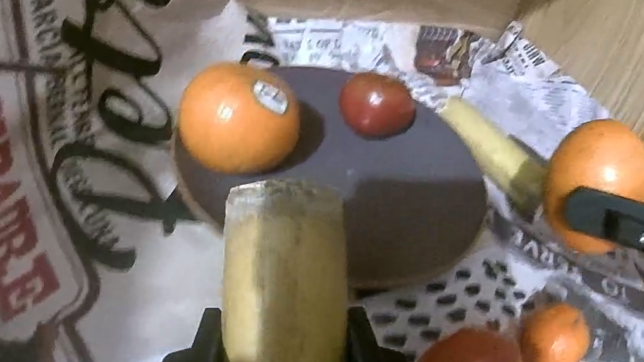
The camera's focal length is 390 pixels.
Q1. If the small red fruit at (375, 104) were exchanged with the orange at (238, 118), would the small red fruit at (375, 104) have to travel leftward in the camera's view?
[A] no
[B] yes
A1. [B]

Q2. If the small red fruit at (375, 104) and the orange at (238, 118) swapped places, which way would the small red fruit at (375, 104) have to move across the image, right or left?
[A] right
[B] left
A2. [B]

